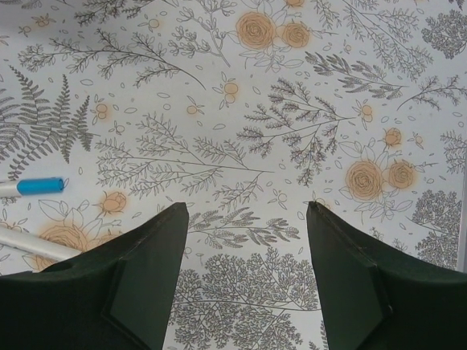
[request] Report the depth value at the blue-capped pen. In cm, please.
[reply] Roughly 24.8 cm.
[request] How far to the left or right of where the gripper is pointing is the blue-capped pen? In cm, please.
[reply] Left 18.3 cm.
